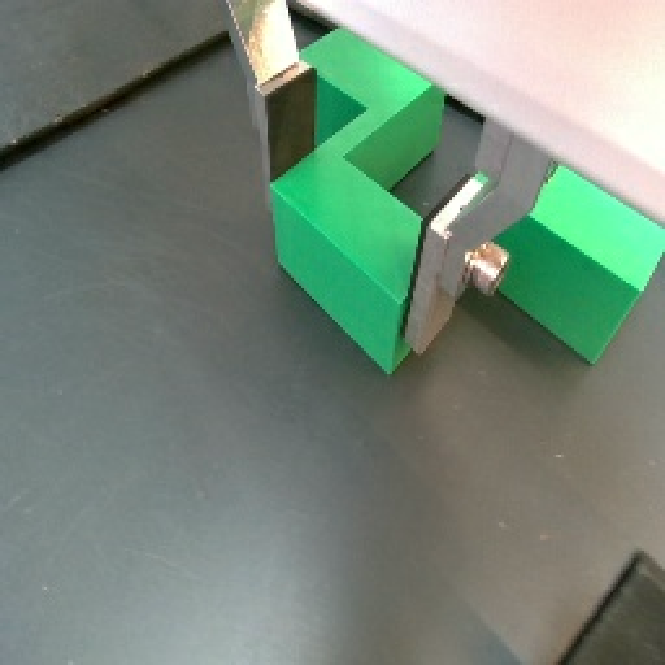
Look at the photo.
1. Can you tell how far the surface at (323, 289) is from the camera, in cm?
I'd say 15.5 cm.
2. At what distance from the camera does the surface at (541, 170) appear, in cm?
Maybe 9.0 cm.
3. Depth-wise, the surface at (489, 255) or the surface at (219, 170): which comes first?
The surface at (489, 255), it seems.
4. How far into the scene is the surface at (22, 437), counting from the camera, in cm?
Roughly 13.4 cm from the viewpoint.
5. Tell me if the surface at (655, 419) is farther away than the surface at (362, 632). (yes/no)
yes
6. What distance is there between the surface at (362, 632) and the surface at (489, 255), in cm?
Best guess: 8.4 cm.
